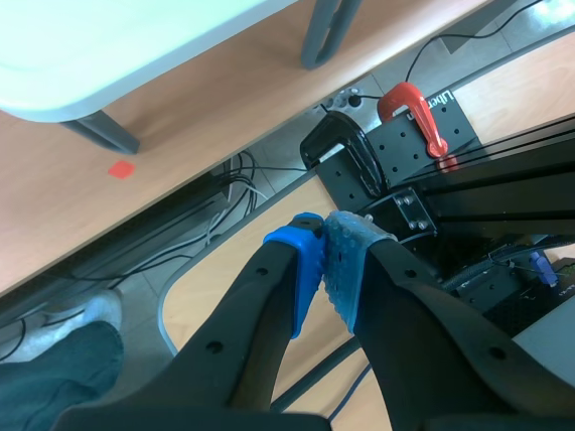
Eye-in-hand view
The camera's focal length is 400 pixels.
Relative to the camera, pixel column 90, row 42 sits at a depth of 0.227 meters.
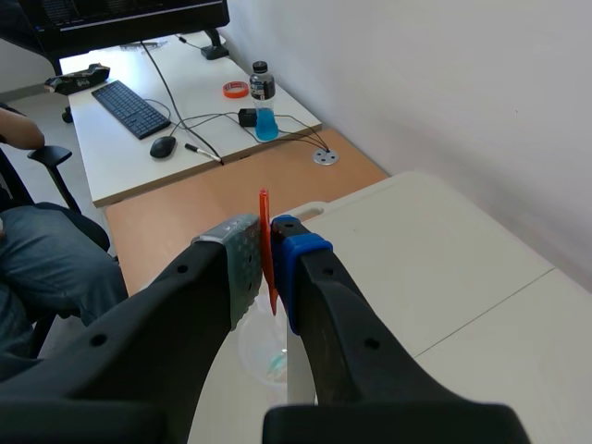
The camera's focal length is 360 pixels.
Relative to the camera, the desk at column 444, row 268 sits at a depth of 0.511 meters.
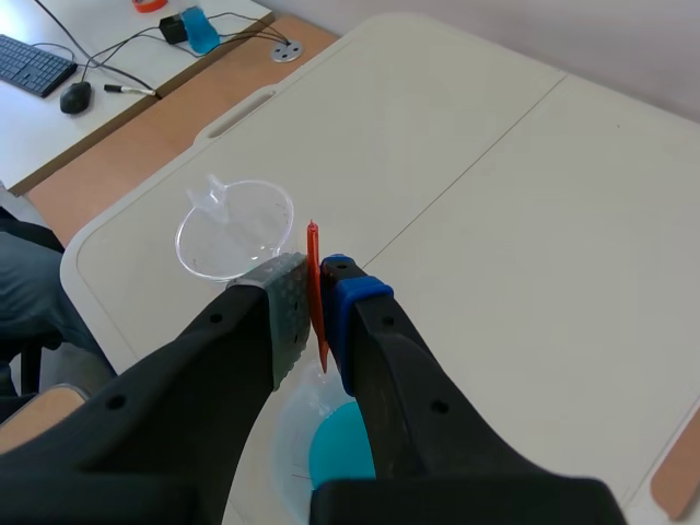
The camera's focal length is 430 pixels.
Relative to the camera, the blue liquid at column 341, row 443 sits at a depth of 0.301 meters.
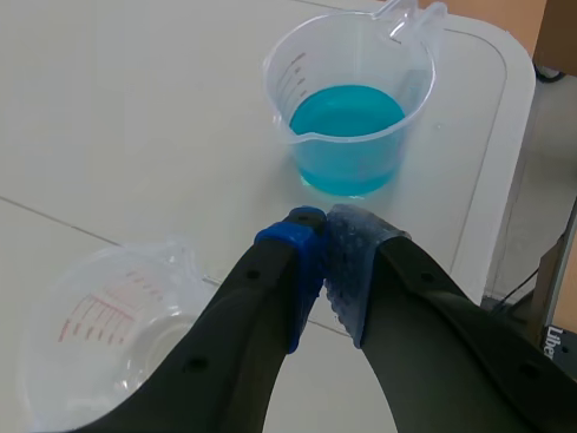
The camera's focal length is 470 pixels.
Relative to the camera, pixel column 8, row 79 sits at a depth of 0.403 meters.
